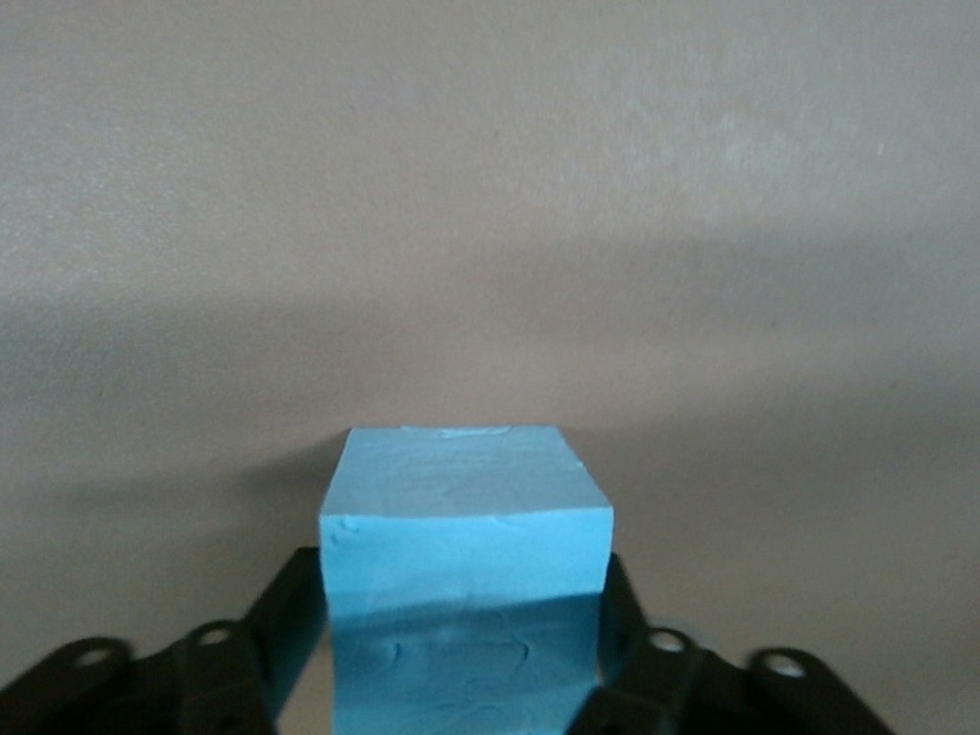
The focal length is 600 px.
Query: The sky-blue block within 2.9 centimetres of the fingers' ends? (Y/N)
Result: N.
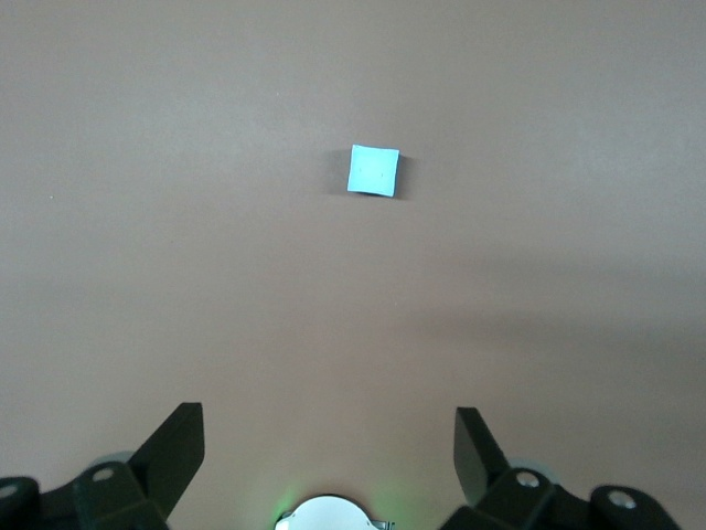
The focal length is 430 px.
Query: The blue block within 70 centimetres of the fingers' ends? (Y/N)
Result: Y.
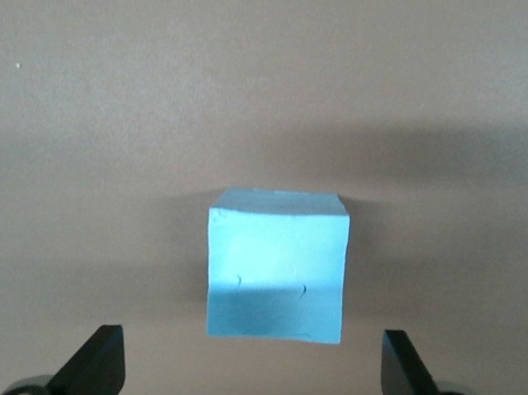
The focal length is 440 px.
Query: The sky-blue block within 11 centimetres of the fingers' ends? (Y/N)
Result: Y.
